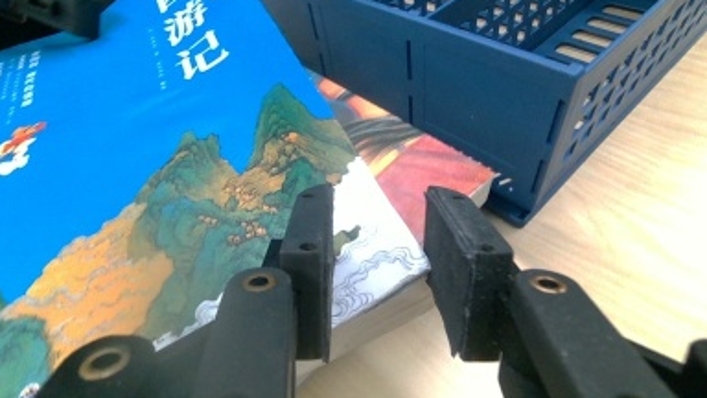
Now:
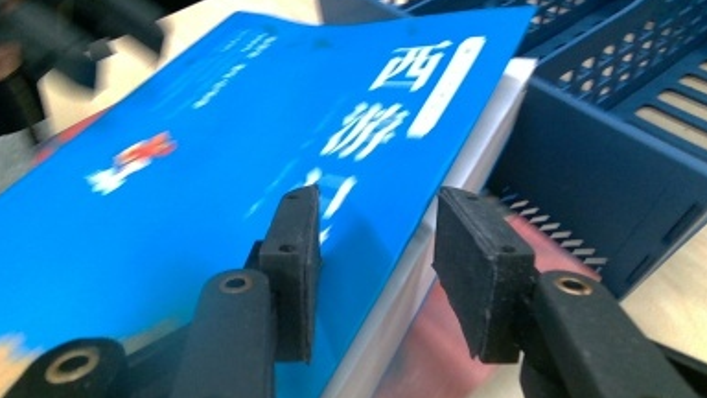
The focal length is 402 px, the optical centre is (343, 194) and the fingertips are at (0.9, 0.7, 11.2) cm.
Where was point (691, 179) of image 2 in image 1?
[554, 79]
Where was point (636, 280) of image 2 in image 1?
[539, 189]
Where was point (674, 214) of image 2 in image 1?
[551, 114]
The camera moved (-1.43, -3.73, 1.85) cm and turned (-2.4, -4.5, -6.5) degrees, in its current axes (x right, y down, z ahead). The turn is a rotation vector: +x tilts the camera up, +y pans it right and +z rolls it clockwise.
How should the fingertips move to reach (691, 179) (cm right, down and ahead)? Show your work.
Same point in image 1: (554, 79)
Lens distortion: small
Corrected for the turn = (554, 79) rotated by (2.4, 4.5, 6.5) degrees = (613, 83)
Shift in y = 83 − 179 = -96 px
Pixels from centre = 83 − 194 = -111 px
Depth = (focal length × move down − pixels from centre × move ahead) / shift = (402 × (-3.73) − (-111) × 1.85) / (-96) = (-1499.46 − (-205.35)) / (-96) = -1294.11 / (-96) = 13.5 cm
Right of the camera = (x − centre x) × depth / focal length = (691 − 343) × 13.5 / 402 = 11.7 cm
Down from the camera = (y − centre y) × depth / focal length = (179 − 194) × 13.5 / 402 = -0.5 cm
From the fingertips = (right, down, depth) − fingertips = (11.7, -0.5, 13.5) − (0.9, 0.7, 11.2) = (10.8, -1.2, 2.3) cm
Would the fingertips close on that exact spot? no
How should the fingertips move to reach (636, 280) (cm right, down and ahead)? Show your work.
Same point in image 1: (539, 189)
Lens distortion: small
Corrected for the turn = (539, 189) rotated by (2.4, 4.5, 6.5) degrees = (580, 197)
Shift in y = 197 − 280 = -83 px
Pixels from centre = 197 − 194 = 3 px
Depth = (focal length × move down − pixels from centre × move ahead) / shift = (402 × (-3.73) − 3 × 1.85) / (-83) = (-1499.46 − 5.55) / (-83) = -1505.01 / (-83) = 18.1 cm
Right of the camera ≈ 13.3 cm
Down from the camera ≈ 4.0 cm
From the fingertips = (right, down, depth) − fingertips = (13.3, 4.0, 18.1) − (0.9, 0.7, 11.2) = (12.4, 3.3, 6.9) cm
Would the fingertips close on that exact spot? no
